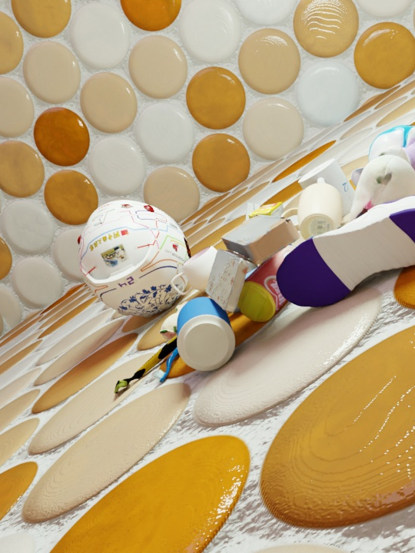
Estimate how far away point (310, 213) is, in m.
1.212
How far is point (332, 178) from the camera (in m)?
1.311
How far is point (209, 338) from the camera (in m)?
0.975
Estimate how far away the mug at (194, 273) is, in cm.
146.4
